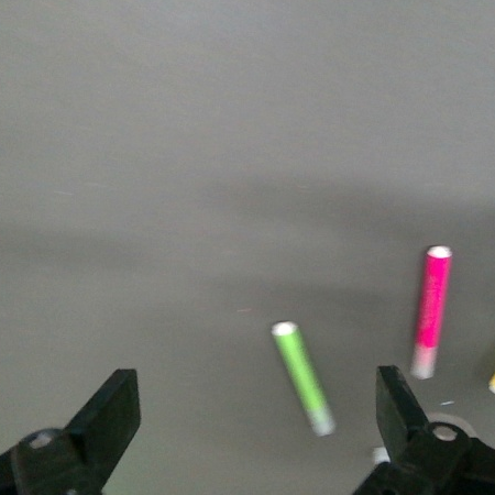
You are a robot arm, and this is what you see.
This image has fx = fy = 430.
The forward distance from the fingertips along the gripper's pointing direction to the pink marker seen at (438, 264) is 20.2 centimeters.
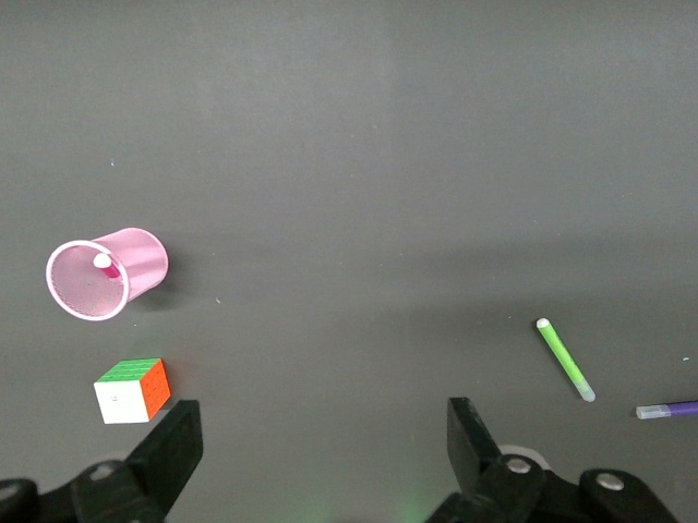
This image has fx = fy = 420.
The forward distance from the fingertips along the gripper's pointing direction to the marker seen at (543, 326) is 35.3 centimeters.
